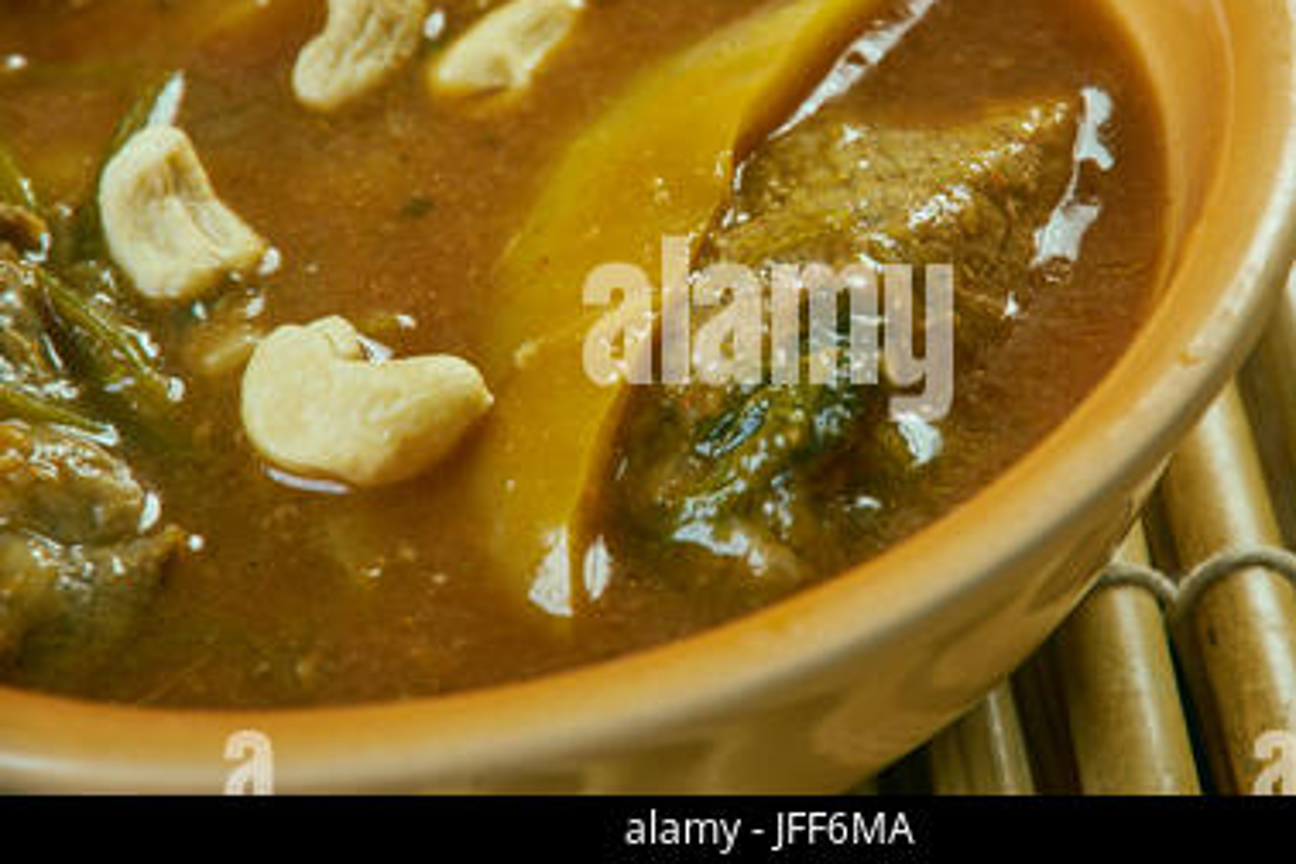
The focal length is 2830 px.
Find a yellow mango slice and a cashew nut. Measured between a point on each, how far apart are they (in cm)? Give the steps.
Yellow mango slice: at (629, 221), depth ~ 27.9 cm
Cashew nut: at (354, 406), depth ~ 26.2 cm
Offset across the image ~ 3.0 cm
Depth offset = 27.9 - 26.2 = 1.7 cm
Total distance = sqrt(offset across the image**2 + depth offset**2) = sqrt(3.0**2 + 1.7**2) = 3.4 cm
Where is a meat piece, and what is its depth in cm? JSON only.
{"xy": [841, 423], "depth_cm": 25.8}
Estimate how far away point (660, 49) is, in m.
0.306
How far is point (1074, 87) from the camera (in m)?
0.294
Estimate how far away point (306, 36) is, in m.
0.316
